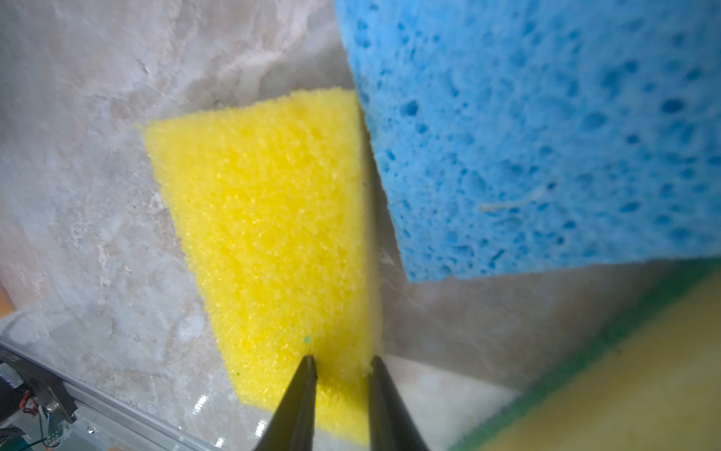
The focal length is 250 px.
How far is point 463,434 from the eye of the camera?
0.339 ft

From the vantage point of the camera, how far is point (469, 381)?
0.093 meters

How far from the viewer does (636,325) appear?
0.210 feet

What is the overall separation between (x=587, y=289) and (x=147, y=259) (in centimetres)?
18.7

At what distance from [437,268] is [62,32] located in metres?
0.164

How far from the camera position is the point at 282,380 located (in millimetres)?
99

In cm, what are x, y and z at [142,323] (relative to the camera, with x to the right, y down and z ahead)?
(-13.2, 6.1, 16.8)

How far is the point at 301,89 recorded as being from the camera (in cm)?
7.6

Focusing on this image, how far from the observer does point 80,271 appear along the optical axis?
0.172 m

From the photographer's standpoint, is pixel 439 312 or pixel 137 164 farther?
pixel 137 164

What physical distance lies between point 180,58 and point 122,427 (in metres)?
0.363

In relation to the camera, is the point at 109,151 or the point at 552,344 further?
the point at 109,151

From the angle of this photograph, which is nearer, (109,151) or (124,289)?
(109,151)

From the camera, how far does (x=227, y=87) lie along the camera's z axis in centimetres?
8.5

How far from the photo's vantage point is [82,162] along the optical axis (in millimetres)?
128

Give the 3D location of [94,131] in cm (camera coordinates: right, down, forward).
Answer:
(-11.4, -4.1, 11.6)

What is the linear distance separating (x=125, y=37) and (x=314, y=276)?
10.6 cm
